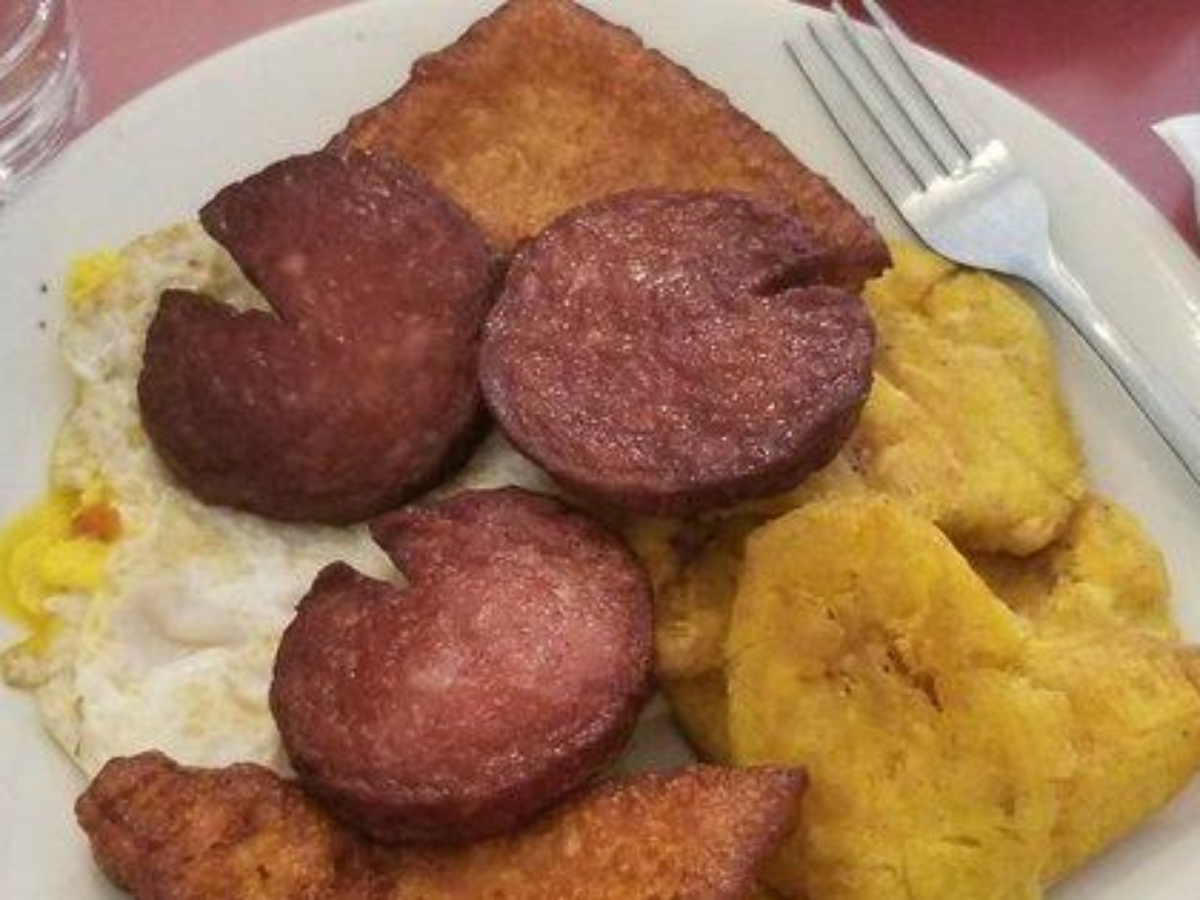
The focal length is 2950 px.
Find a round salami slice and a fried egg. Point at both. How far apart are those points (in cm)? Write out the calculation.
Round salami slice: at (675, 352), depth ≈ 50.2 cm
Fried egg: at (161, 558), depth ≈ 51.1 cm
Difference across the image ≈ 9.6 cm
Depth difference = 51.1 − 50.2 = 0.9 cm
Distance = √(difference across the image² + depth difference²) = √(9.6² + 0.9²) = 9.6 cm
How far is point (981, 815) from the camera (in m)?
0.47
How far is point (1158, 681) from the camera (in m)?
0.49
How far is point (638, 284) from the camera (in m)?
0.51
